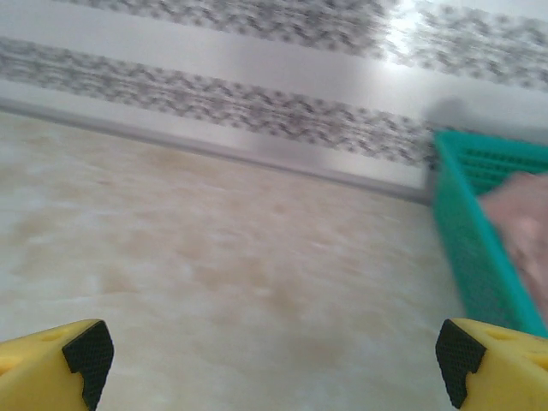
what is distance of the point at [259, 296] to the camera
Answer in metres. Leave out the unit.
0.326

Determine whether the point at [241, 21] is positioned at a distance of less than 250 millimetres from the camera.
No

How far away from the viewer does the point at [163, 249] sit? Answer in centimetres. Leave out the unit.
35.8

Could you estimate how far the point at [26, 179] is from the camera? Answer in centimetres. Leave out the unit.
41.9

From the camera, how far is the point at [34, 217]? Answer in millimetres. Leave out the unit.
371

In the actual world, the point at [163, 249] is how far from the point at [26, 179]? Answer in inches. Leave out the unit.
8.6

